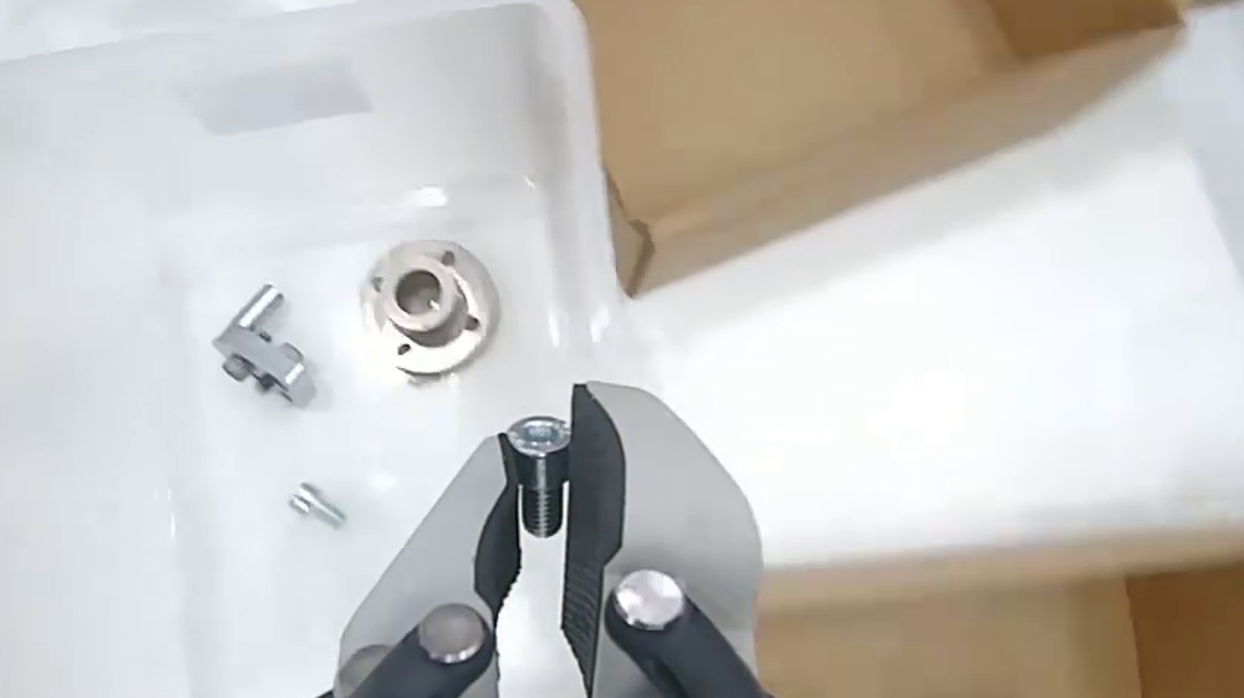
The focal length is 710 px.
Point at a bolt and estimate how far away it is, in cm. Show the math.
Position in the image: (541, 474)
Edge pixels: (530, 417), (557, 530)
Size in pixels = sqrt((557 - 530)**2 + (530 - 417)**2) = 116 px
True size ~ 2.0 cm
Distance = focal length * true size / size in pixels = 710 * 2.0 / 116 = 12.2 cm
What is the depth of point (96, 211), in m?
0.273
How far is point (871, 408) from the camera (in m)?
0.294
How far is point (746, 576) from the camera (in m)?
0.092
